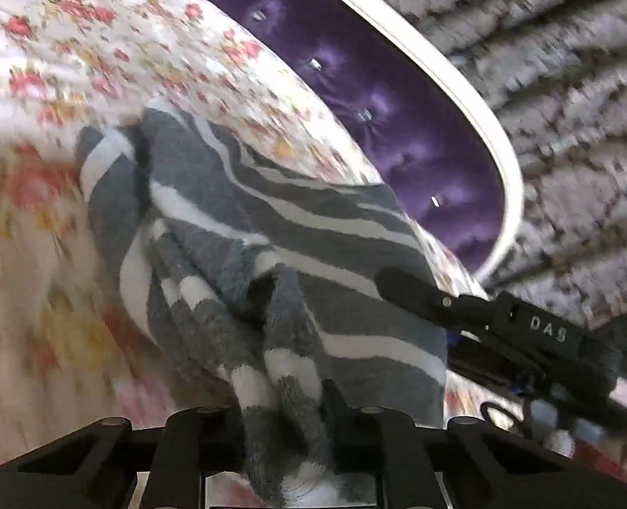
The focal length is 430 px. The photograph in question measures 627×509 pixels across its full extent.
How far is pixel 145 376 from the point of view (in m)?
0.161

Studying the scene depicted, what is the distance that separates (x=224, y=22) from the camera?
17.72 inches

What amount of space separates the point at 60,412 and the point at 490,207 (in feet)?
2.284

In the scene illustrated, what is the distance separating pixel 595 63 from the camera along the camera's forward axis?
1.739 ft

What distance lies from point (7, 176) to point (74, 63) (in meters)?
0.118

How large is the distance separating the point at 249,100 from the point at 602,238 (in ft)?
2.369

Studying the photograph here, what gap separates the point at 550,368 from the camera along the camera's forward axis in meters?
0.190

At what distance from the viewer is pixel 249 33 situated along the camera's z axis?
0.474 meters

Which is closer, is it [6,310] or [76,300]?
[6,310]

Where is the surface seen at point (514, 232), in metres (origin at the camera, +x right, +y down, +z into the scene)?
(0.375, -0.047, 0.749)

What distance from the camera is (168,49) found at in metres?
0.348

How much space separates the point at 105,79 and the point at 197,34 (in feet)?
0.674

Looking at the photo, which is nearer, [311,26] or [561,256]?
[311,26]

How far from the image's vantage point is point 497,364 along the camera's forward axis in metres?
0.221

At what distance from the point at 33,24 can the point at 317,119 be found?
0.355 meters

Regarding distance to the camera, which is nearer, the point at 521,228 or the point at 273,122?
the point at 273,122

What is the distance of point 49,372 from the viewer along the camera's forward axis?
135 millimetres

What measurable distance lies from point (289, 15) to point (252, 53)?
0.278 ft

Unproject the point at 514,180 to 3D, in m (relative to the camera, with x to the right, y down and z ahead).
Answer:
(0.345, -0.132, 0.681)

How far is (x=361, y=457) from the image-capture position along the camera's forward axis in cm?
9.3

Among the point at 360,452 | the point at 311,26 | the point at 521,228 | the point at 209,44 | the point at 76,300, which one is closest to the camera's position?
the point at 360,452

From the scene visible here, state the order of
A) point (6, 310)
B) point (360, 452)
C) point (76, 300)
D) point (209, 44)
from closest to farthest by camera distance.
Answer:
point (360, 452)
point (6, 310)
point (76, 300)
point (209, 44)

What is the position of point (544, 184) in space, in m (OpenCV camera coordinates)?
(0.418, -0.133, 0.700)
